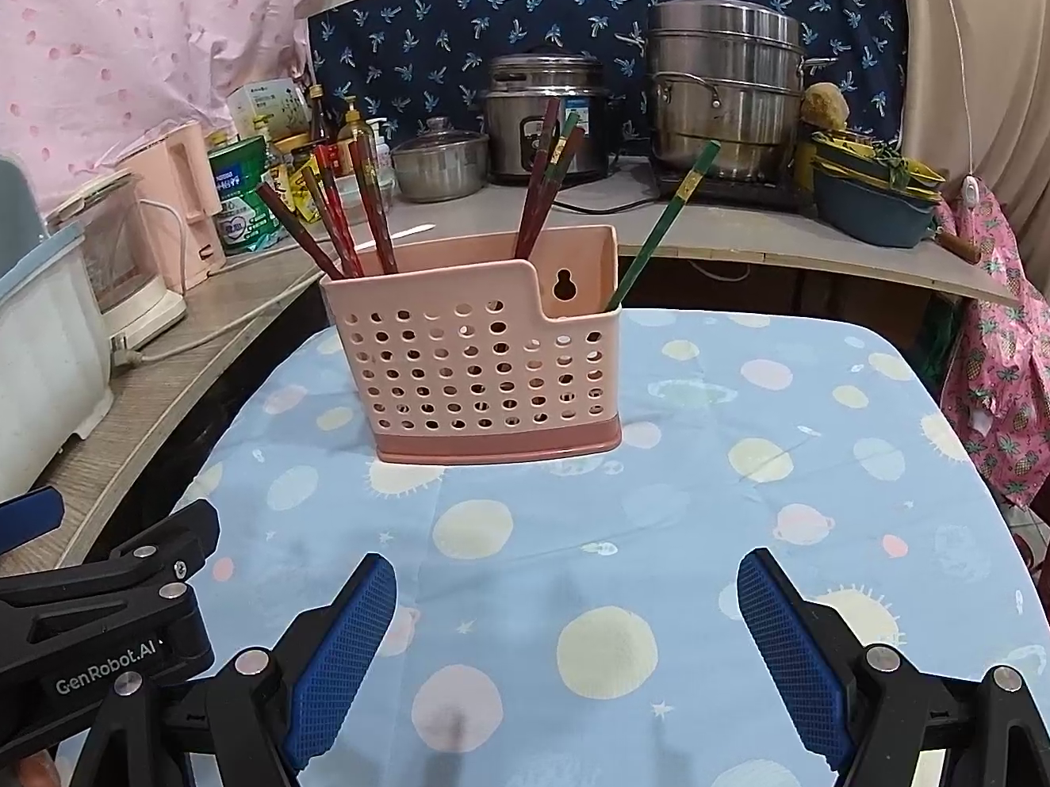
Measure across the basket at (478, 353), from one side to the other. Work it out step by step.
Real size ≈ 15.8 cm
Edges: (467, 236), (487, 462)
Size in the image = sqrt((487 - 467)^2 + (462 - 236)^2) = 227 px
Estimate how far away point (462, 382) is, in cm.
30.7
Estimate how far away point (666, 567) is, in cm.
27.2
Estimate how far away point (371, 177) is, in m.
0.279
